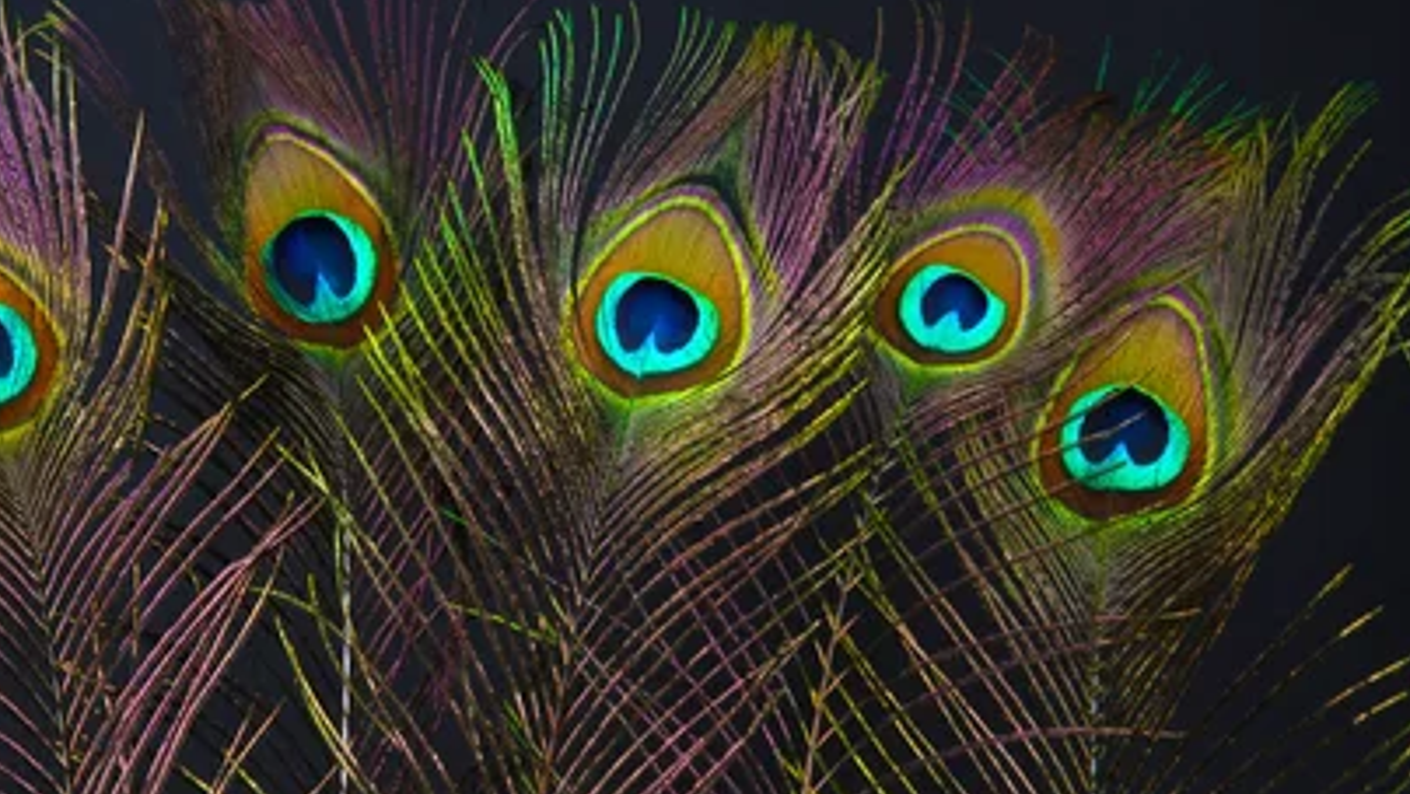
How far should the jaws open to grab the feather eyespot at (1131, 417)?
Approx. 1.2 in.
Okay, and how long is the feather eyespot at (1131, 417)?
Approx. 1.7 in.
